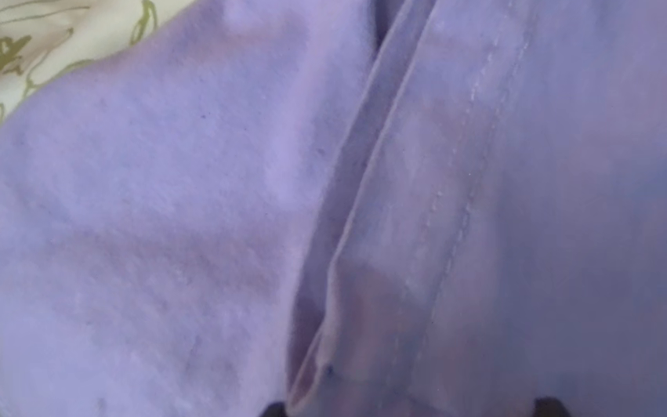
Query: In three-dimensional space, how far apart are the spot at x=478, y=158 and the spot at x=302, y=270 in millimetres? Just the number.
Result: 39
Query: What's the camera's distance to the spot at x=478, y=158 in millimetres? Just the number.
Result: 103
Query: How far away from the viewer does the spot at x=114, y=157 sit in millimetres? Just the number.
Result: 121
Query: How far apart are the spot at x=455, y=157 and the spot at x=390, y=204 in real space, point to point in millimetres? Just the number.
Result: 16
Query: Which one is farther, camera-wise: the spot at x=81, y=21 or the spot at x=390, y=204?
Result: spot at x=81, y=21
